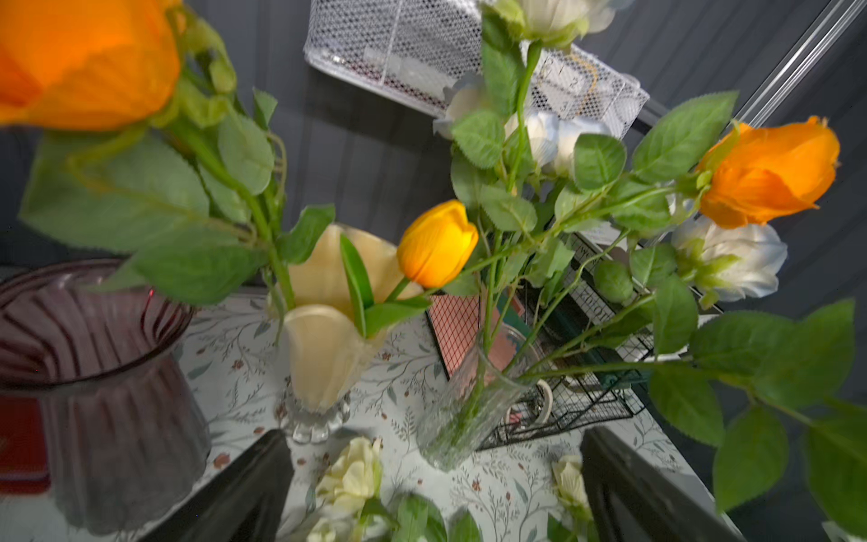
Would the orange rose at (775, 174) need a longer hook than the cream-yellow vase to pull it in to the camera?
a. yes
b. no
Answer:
b
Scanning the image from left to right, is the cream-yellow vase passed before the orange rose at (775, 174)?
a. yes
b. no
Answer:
a
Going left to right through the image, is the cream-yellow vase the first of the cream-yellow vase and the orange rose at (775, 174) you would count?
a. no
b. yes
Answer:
b
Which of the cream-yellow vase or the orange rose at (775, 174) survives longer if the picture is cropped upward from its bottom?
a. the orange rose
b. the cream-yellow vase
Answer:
a
